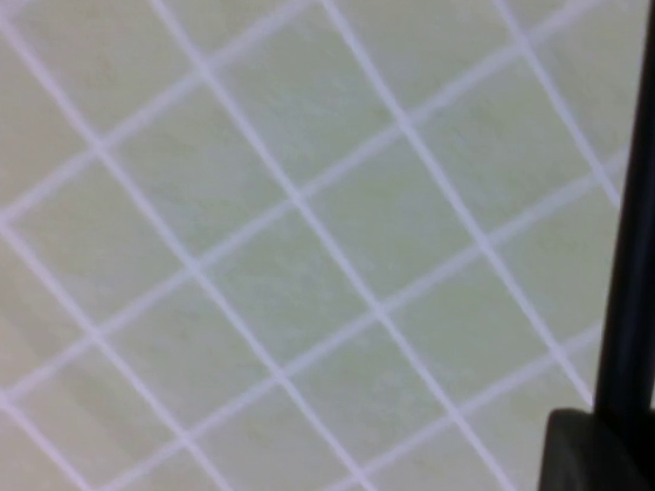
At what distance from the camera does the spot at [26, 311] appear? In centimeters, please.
The camera is 22.5 centimeters from the spot at [26, 311].
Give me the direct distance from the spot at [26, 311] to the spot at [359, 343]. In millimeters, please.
108 millimeters
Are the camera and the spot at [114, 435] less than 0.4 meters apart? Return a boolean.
True
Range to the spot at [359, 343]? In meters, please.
The camera is 0.238 meters from the spot at [359, 343].
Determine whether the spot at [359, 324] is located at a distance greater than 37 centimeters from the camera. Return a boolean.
False
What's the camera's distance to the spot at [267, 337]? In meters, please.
It's 0.235 meters away.
